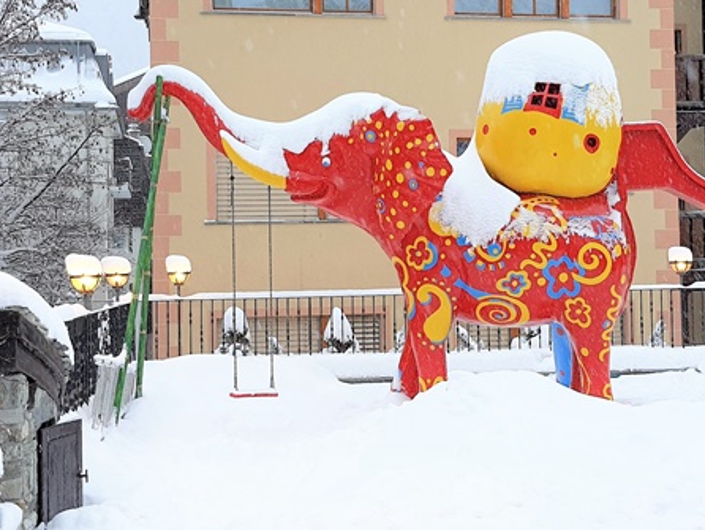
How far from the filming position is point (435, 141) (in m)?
9.37

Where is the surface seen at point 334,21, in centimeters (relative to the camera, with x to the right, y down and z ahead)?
(-28, -378, 1617)

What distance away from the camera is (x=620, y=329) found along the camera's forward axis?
616 inches

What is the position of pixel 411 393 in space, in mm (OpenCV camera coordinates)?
(543, 1161, 9615)

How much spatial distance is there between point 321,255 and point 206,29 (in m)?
3.80

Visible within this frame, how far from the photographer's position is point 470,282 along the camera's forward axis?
29.7 feet

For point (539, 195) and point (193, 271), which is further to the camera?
point (193, 271)

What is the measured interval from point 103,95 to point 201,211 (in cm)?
2107

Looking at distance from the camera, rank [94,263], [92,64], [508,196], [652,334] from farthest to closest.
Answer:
[92,64] > [652,334] > [94,263] > [508,196]

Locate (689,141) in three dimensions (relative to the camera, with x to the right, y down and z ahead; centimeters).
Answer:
(646, -236, 1983)

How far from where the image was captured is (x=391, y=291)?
15.0 metres

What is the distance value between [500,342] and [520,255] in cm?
721

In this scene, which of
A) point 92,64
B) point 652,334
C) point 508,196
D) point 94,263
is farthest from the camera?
point 92,64

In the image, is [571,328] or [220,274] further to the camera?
[220,274]

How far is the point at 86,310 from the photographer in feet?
29.9

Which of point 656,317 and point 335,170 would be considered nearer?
point 335,170

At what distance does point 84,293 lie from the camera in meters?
11.6

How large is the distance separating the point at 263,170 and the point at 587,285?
3.01 meters

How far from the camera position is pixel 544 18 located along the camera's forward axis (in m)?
17.1

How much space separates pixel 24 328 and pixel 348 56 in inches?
439

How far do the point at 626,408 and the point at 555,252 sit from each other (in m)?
1.93

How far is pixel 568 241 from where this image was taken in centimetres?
895

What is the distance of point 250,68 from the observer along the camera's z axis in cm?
1583
